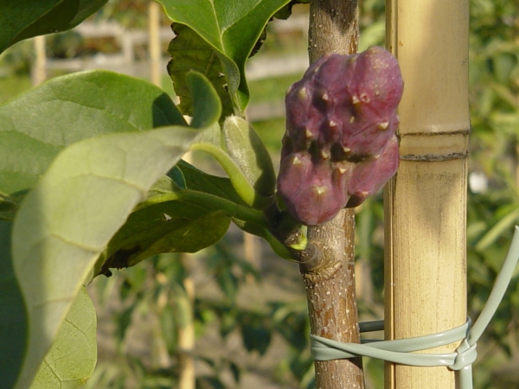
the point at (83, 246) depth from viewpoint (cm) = 24.1
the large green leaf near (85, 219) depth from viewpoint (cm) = 24.2
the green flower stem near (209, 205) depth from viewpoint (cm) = 31.0
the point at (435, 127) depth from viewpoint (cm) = 31.6
